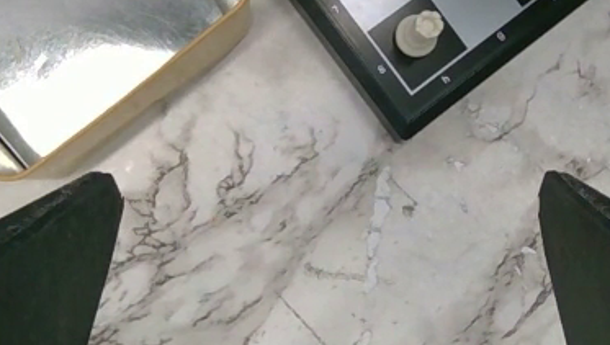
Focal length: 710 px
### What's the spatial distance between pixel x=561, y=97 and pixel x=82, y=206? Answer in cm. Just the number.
24.7

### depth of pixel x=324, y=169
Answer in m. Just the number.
0.309

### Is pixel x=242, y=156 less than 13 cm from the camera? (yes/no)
no

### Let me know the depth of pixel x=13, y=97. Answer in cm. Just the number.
29.6

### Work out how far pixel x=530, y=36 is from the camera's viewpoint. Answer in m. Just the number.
0.300

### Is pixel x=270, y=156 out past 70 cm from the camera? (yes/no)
no

